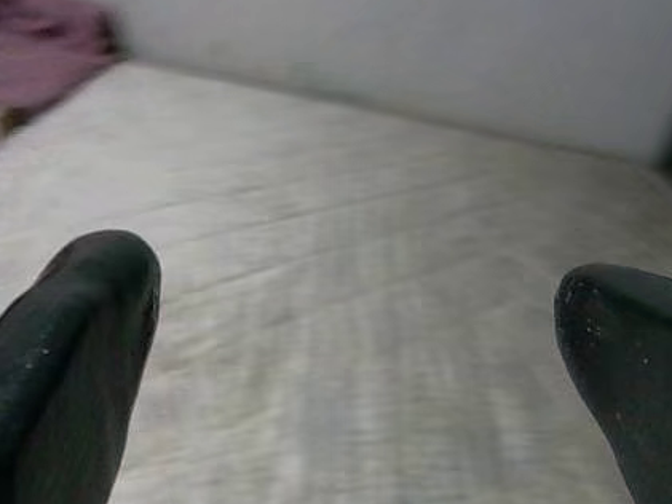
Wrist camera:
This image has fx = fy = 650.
Question: How far is the point at x=64, y=369 from the point at x=308, y=316? Report lengths in m. Leave out the unit.
Answer: 0.649

Question: How far is the point at x=294, y=204 from the point at x=310, y=412? Report lengths in m. Leave out the unit.
Answer: 0.394

Question: How far is the point at x=305, y=273 from the point at x=664, y=420? Report lengths in m. Leave out the unit.
Answer: 0.708

Question: Need depth of the point at x=323, y=399 from the camera. Report lengths in m. Leave out the unit.
Answer: 0.608

Question: Checking: how far is the point at x=308, y=316 from my camera right now? Report lengths in m. Leave out the unit.
Answer: 0.712

